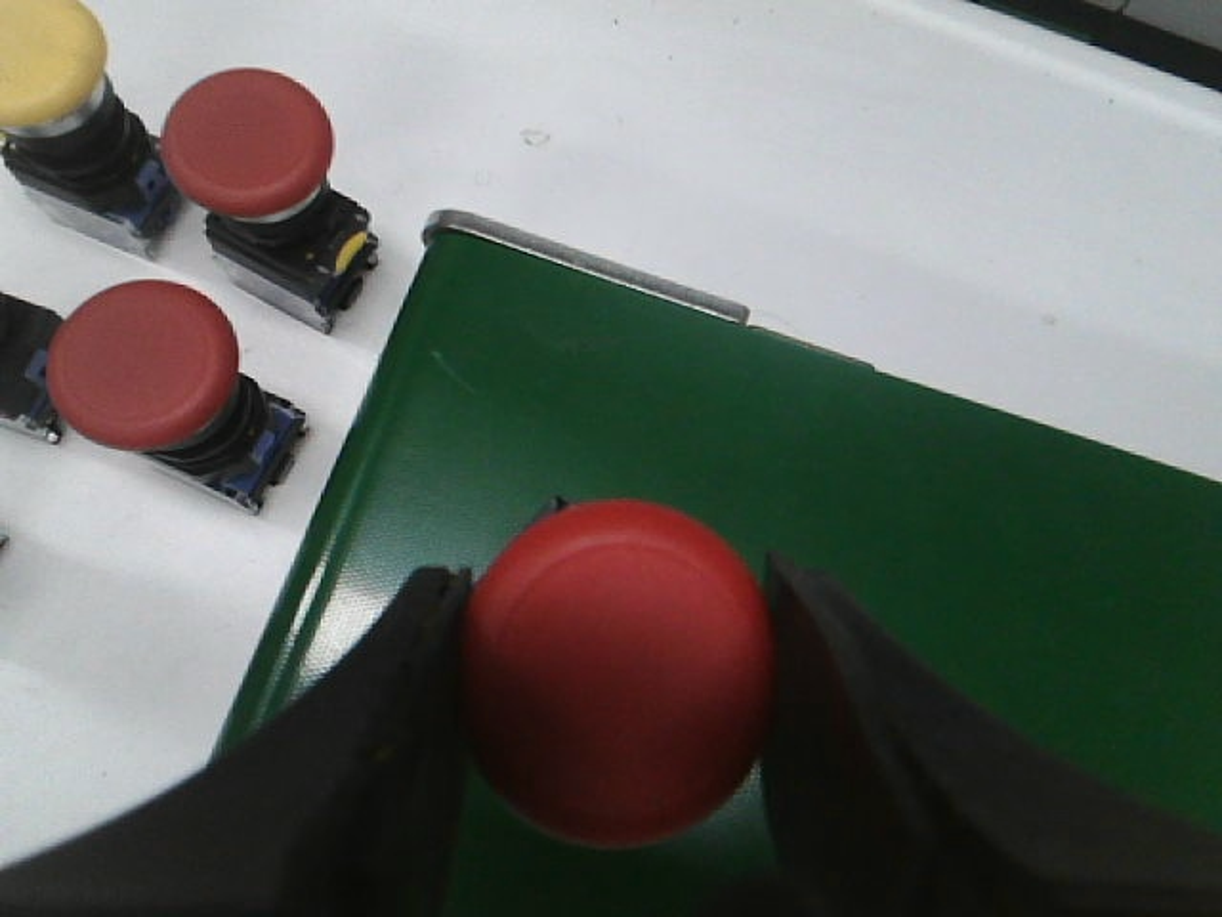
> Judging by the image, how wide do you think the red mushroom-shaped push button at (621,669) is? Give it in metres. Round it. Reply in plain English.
The real-world width of the red mushroom-shaped push button at (621,669) is close to 0.04 m.
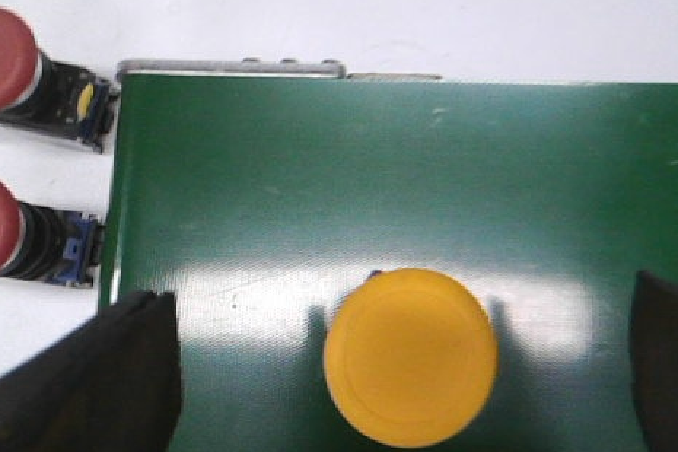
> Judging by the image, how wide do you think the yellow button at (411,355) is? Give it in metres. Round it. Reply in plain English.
The real-world width of the yellow button at (411,355) is close to 0.04 m.
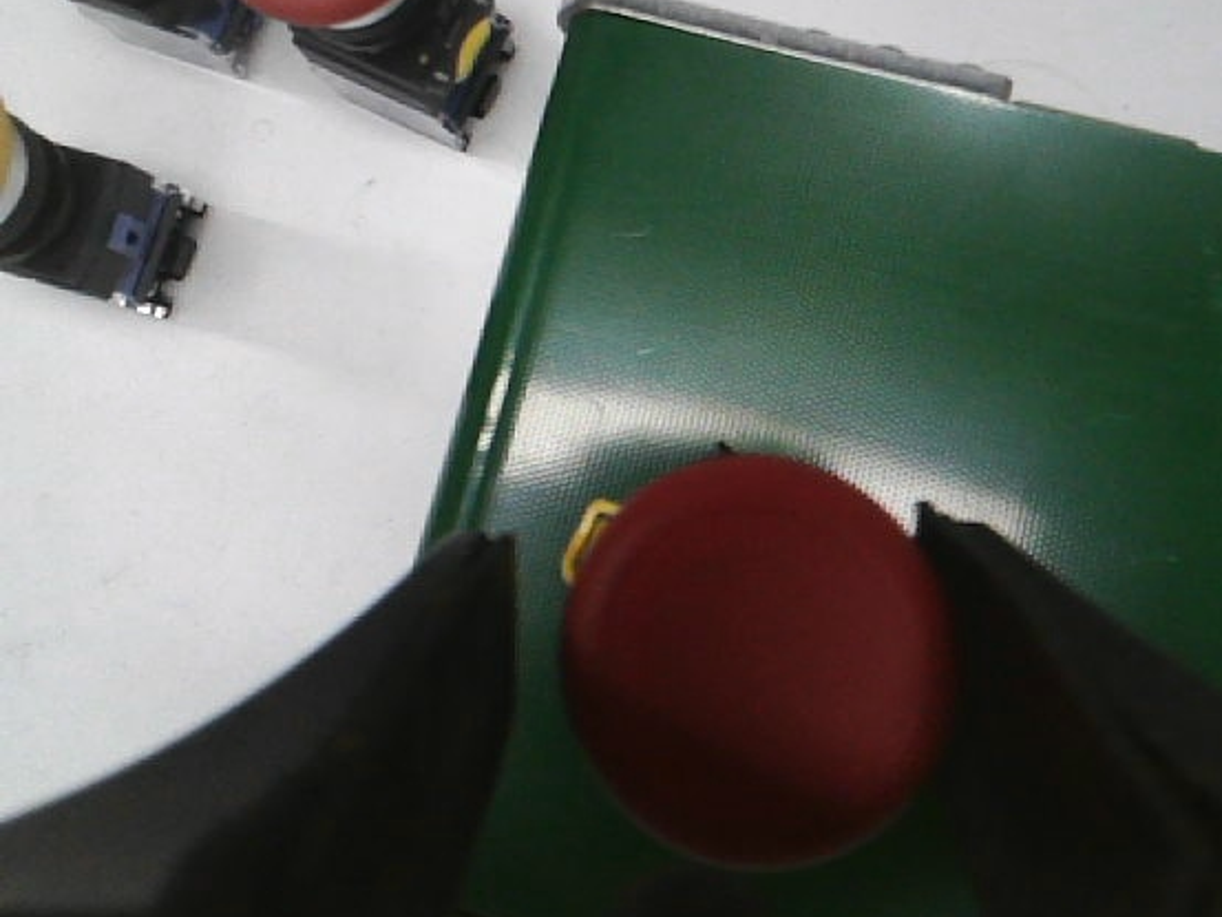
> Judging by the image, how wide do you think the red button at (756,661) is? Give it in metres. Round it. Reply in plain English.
The real-world width of the red button at (756,661) is close to 0.04 m.
